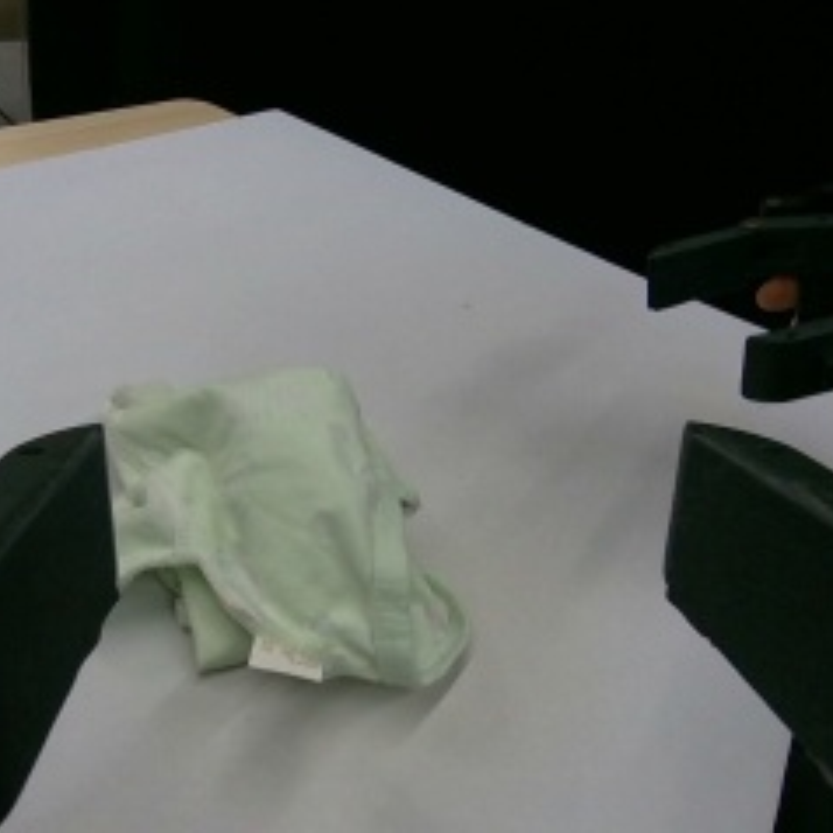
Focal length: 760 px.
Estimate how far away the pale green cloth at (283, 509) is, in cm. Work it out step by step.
Real span: about 10.5 cm
Endpoints: (269, 374), (301, 673)
Span in pixels = sqrt((301 - 269)^2 + (673 - 374)^2) = 301 px
Depth = focal length * real span / span in pixels = 760 * 10.5 / 301 = 26.5 cm
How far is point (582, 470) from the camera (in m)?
0.365
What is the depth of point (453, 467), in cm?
35.0
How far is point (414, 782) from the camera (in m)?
0.233
